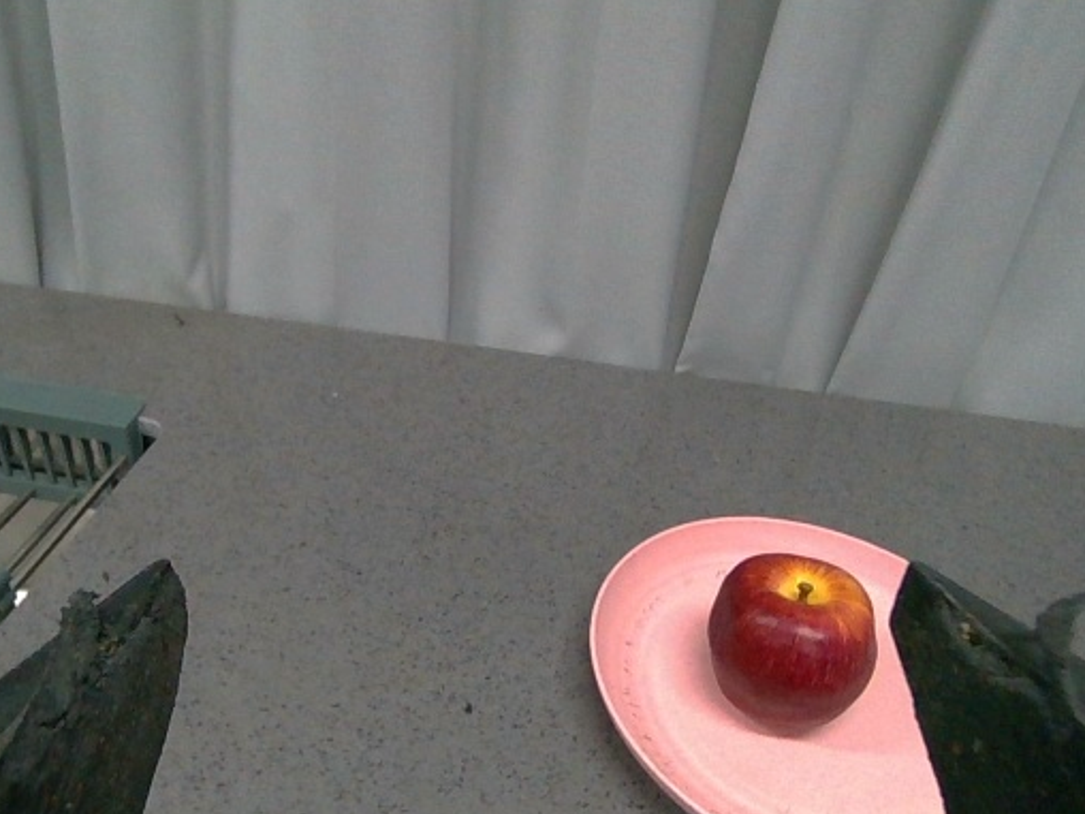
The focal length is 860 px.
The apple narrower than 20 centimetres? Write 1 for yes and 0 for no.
1
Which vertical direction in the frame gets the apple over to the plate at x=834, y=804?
down
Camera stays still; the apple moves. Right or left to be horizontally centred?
left
